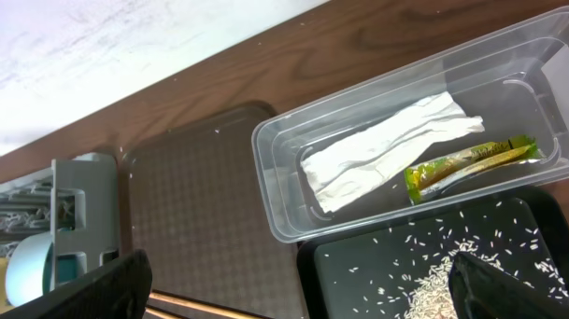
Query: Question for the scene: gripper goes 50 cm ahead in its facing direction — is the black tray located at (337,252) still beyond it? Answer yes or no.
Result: no
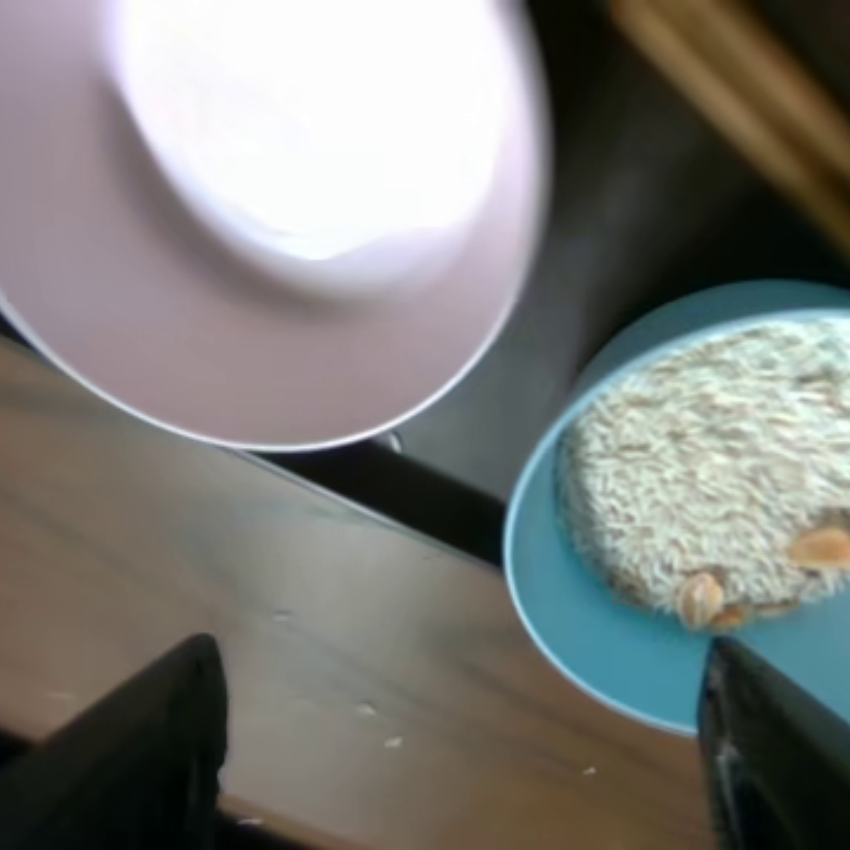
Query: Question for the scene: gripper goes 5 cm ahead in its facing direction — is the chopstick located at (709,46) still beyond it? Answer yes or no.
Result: yes
